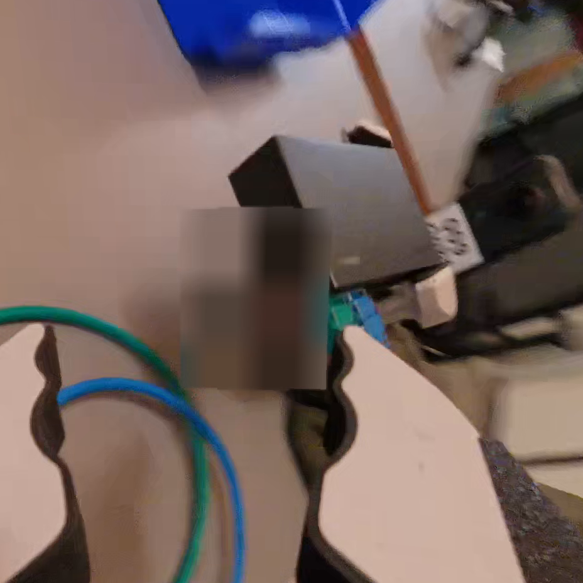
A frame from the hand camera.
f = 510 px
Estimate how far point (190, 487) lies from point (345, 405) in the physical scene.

Around 19.6 centimetres.

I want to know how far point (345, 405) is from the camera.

Its depth is about 9.8 centimetres.

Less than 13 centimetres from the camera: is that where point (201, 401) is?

No.

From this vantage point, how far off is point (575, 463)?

Around 116.4 centimetres.

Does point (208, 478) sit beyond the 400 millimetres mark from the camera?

No.

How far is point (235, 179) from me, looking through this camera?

It's roughly 18.1 centimetres from the lens.

